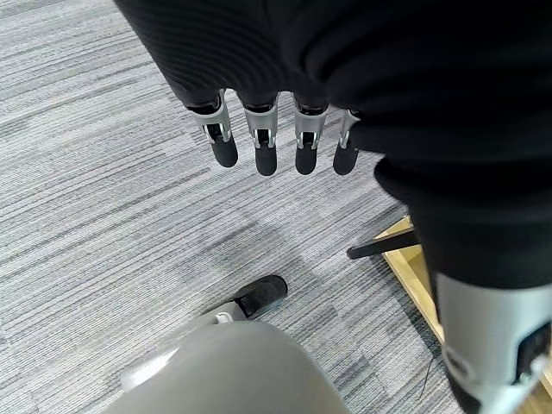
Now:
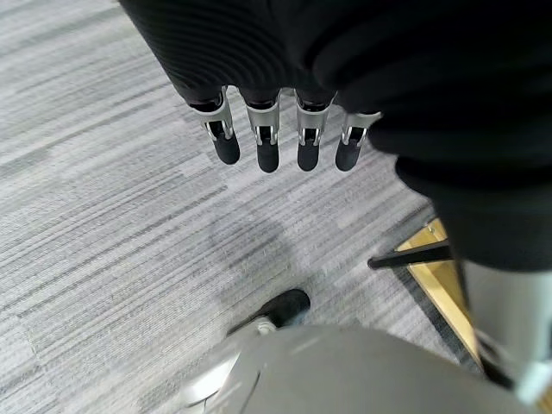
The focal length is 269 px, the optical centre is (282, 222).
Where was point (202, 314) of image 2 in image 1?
[176, 294]
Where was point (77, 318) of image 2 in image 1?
[46, 292]
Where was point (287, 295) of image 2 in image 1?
[265, 280]
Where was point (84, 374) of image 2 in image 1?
[51, 349]
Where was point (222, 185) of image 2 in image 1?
[205, 167]
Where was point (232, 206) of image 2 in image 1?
[214, 188]
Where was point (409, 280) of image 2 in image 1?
[386, 271]
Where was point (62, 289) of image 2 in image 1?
[33, 261]
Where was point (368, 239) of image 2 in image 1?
[349, 228]
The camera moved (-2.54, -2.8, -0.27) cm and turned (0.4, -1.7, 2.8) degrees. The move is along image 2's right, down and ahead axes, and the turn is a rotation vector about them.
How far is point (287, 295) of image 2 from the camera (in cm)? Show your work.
Same point in image 1: (265, 280)
Lens distortion: small
With the camera's turn undone = (265, 280) rotated by (-0.4, 1.7, -2.8) degrees = (276, 282)
Shift in y = 282 - 295 = -13 px
Pixels from centre = 282 - 222 = 60 px
Depth = (focal length · move down - pixels from centre · move ahead) / shift = (269 · (-2.8) - 60 · (-0.27)) / (-13) = (-753.2 - (-16.2)) / (-13) = -737 / (-13) = 56.7 cm
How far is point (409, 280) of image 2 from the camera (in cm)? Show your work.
Same point in image 1: (386, 271)
Lens distortion: small
With the camera's turn undone = (386, 271) rotated by (-0.4, 1.7, -2.8) degrees = (398, 268)
Shift in y = 268 - 280 = -12 px
Pixels from centre = 268 - 222 = 46 px
Depth = (focal length · move down - pixels from centre · move ahead) / shift = (269 · (-2.8) - 46 · (-0.27)) / (-12) = (-753.2 - (-12.42)) / (-12) = -740.78 / (-12) = 61.7 cm
